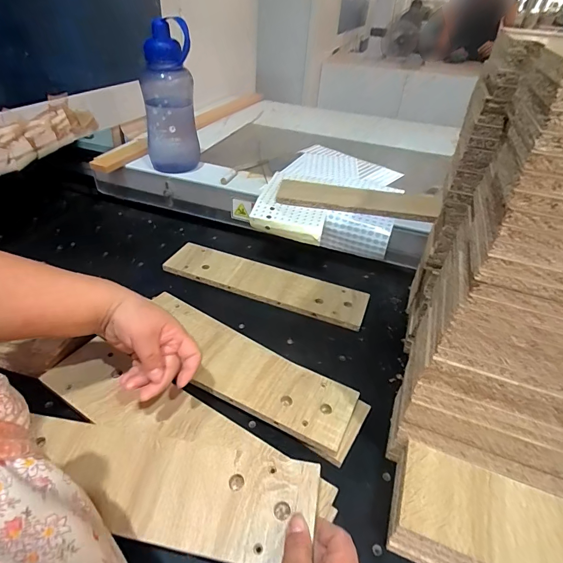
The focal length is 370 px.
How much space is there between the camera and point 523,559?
1.080 feet

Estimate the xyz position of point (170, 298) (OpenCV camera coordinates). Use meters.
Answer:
(-0.187, 0.028, 0.608)

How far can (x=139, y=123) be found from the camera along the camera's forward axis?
3.161 feet

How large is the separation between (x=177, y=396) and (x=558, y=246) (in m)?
0.410

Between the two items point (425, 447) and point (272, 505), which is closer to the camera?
point (272, 505)

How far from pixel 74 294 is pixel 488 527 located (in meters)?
0.457

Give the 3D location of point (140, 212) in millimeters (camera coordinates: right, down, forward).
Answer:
(-336, -163, 861)

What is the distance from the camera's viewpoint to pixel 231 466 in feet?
1.185

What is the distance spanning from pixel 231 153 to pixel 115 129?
31.1 centimetres

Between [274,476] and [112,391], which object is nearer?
[274,476]

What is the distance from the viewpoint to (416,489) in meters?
0.368

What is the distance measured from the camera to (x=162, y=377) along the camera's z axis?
0.398 meters

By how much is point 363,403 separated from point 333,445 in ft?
0.260

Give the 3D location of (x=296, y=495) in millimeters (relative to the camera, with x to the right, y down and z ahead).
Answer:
(13, 197, 339)

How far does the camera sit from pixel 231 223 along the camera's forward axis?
801 millimetres

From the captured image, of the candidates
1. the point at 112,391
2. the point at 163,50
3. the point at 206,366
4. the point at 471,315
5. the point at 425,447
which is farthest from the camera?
the point at 163,50

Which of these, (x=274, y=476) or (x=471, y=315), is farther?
(x=274, y=476)

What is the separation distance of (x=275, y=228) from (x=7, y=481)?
52.8 centimetres

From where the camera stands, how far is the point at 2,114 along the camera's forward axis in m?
0.613

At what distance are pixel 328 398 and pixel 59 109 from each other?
0.749m

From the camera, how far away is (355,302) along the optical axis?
25.33 inches

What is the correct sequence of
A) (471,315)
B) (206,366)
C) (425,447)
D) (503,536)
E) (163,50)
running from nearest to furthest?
(471,315) < (503,536) < (425,447) < (206,366) < (163,50)

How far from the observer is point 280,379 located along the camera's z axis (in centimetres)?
48.5
